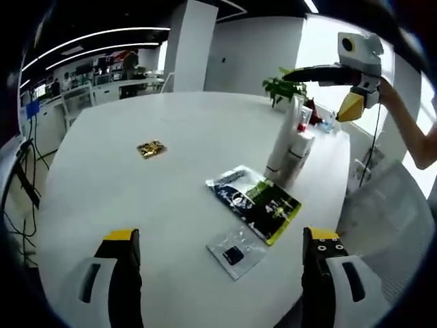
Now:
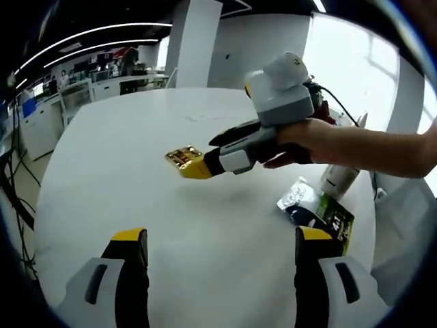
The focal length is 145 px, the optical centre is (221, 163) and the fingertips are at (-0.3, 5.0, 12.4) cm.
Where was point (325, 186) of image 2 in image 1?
[267, 172]
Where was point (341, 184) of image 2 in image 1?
[283, 170]
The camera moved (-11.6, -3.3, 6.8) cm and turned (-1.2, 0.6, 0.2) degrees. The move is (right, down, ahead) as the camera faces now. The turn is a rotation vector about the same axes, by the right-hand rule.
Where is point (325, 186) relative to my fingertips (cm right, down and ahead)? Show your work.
Same point in image 1: (267, 172)
Lens distortion: too large to triangulate
Depth by eye ≈ 23.4 cm
Right of the camera ≈ 20.8 cm
Down from the camera ≈ 4.6 cm
Offset = (right, down, depth) - fingertips = (20.8, 4.6, 23.4) - (-0.3, 5.0, 12.4) = (21.1, -0.4, 11.0) cm
Would closing now pinch that exact spot? no
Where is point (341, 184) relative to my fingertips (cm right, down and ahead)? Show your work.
Same point in image 1: (283, 170)
Lens distortion: too large to triangulate
Depth by eye ≈ 21.0 cm
Right of the camera ≈ 23.6 cm
Down from the camera ≈ 4.0 cm
Offset = (right, down, depth) - fingertips = (23.6, 4.0, 21.0) - (-0.3, 5.0, 12.4) = (23.9, -1.0, 8.6) cm
Would closing now pinch that exact spot? no
